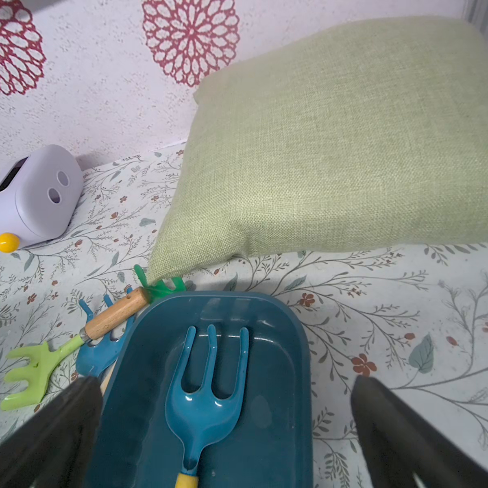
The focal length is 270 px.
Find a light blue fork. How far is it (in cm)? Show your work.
Pixel: (203, 415)
Edges: (166, 402), (240, 411)
Size in pixels = √((240 − 166)² + (411 − 402)²) = 75 px
Real size ≈ 6.9 cm
Distance from the camera = focal length × real size / size in pixels = 270 × 6.9 / 75 = 24.8 cm
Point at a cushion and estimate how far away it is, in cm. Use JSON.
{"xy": [368, 138], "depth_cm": 24.4}
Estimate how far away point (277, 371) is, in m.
0.25
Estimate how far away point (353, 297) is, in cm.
28.3
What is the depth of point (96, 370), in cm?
31.0
